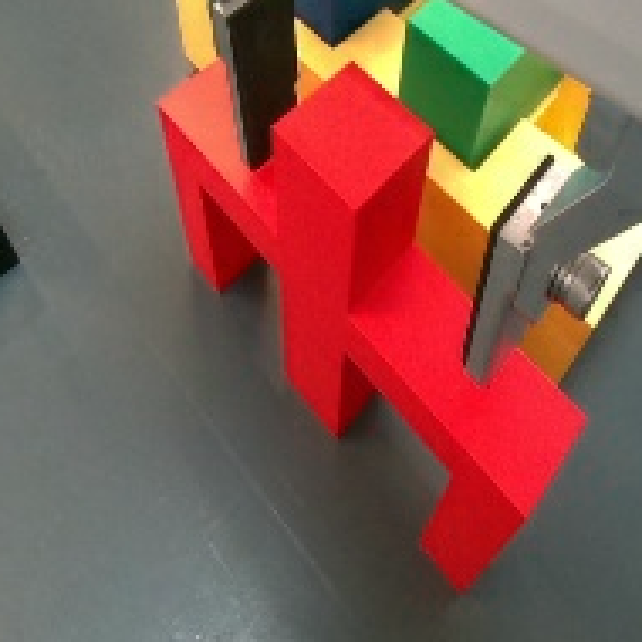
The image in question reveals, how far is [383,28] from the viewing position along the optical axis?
0.747 ft

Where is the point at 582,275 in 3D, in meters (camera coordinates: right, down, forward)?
(0.054, -0.007, 0.106)

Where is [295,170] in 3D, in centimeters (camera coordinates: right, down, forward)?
(-0.6, -2.9, 13.6)

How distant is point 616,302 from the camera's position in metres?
0.237

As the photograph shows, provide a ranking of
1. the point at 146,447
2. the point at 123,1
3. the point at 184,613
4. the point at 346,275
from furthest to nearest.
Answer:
the point at 123,1
the point at 146,447
the point at 184,613
the point at 346,275

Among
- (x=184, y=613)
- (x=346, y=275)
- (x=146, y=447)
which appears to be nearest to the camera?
(x=346, y=275)

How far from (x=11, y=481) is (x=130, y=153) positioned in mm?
131

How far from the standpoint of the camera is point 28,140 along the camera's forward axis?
0.272 m

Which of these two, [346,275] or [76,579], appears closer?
[346,275]

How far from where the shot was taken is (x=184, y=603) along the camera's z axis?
0.181m

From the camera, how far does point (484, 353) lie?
0.427ft

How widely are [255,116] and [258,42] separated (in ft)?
0.064

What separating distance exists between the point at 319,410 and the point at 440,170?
0.082 metres

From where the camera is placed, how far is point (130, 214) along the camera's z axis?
0.253m

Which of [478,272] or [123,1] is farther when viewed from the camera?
[123,1]

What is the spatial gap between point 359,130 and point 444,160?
71mm

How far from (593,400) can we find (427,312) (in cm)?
10.8

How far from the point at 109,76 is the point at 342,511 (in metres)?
0.220

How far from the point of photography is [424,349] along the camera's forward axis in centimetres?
14.7

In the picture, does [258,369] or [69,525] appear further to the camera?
[258,369]

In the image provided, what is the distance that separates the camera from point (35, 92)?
286mm

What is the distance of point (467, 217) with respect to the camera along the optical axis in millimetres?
187

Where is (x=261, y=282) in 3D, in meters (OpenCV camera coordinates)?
(-0.026, -0.013, 0.238)
